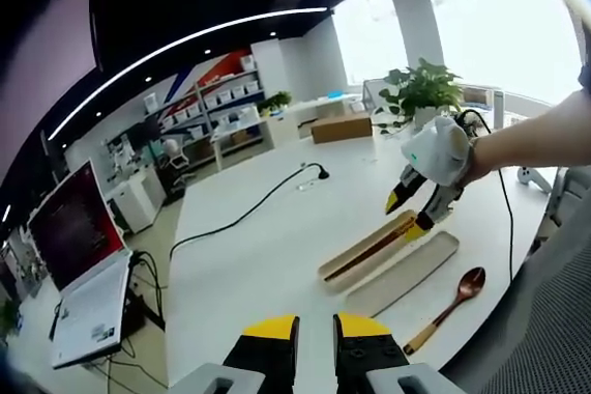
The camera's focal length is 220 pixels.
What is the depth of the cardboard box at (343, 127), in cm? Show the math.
Actual span ≈ 29.7 cm
Opposite edges: (311, 132), (371, 123)
Span in pixels = √((371 − 311)² + (132 − 123)²) = 61 px
Depth = focal length × actual span ÷ span in pixels = 220 × 29.7 ÷ 61 = 107.1 cm
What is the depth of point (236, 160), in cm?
422.4
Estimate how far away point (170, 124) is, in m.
4.42
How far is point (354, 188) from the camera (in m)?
0.62
